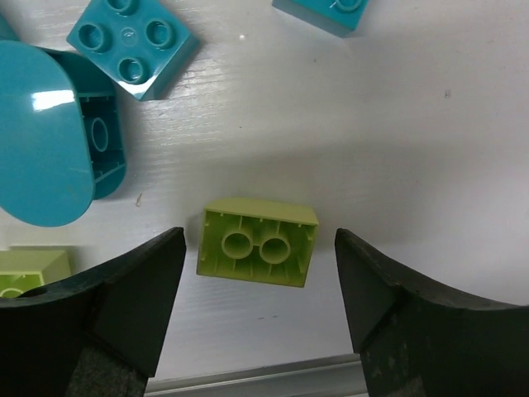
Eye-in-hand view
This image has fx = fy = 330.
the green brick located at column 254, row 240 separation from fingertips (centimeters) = 1.3
